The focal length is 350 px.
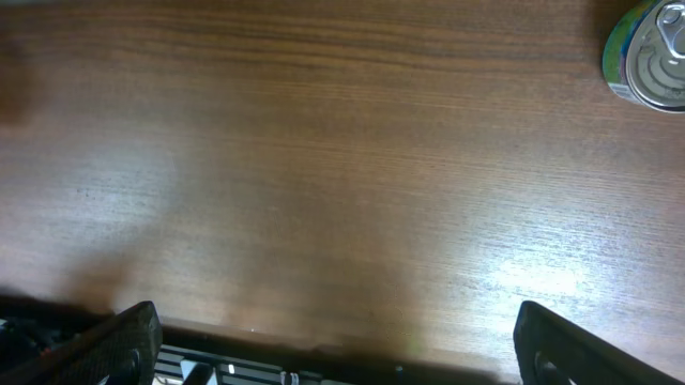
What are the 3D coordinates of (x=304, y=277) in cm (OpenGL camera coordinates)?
(-3.6, -9.0, -36.2)

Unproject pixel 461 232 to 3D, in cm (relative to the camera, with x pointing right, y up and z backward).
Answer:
(11.0, -3.7, -31.2)

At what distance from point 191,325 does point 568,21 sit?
18.82 inches

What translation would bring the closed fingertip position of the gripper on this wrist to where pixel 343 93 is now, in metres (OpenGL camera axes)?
(0.003, 0.115, -0.190)

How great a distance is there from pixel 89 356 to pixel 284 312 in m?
0.33

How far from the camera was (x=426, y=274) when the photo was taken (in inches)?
13.14

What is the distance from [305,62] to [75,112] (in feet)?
0.79

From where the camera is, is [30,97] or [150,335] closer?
[150,335]

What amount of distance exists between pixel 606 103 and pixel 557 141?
0.133 ft

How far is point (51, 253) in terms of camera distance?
420 mm

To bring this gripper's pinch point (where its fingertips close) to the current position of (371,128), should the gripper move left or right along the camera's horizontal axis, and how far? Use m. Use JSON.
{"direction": "right", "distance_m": 0.027}

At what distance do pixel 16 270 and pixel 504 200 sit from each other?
583 mm

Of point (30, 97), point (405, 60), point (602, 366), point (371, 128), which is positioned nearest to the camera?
point (602, 366)

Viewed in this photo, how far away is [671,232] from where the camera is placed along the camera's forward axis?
278 mm

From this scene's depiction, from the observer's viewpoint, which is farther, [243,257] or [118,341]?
[243,257]

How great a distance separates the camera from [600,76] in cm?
24.7

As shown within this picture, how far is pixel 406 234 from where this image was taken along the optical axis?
322 mm

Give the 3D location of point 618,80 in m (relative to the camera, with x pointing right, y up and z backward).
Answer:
(0.185, 0.074, -0.228)

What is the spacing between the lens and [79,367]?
0.07 metres

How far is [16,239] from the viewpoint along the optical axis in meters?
0.42

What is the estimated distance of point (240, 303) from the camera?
1.289 ft

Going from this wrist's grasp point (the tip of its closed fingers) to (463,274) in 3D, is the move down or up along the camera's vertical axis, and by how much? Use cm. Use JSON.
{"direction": "down", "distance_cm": 4.3}

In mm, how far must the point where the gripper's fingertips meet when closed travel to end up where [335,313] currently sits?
294

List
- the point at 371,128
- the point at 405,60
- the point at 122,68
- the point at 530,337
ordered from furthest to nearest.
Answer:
the point at 122,68, the point at 371,128, the point at 405,60, the point at 530,337

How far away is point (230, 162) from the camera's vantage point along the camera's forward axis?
328 mm

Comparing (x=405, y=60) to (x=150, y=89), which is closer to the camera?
(x=405, y=60)

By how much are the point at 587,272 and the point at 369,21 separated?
28.2cm
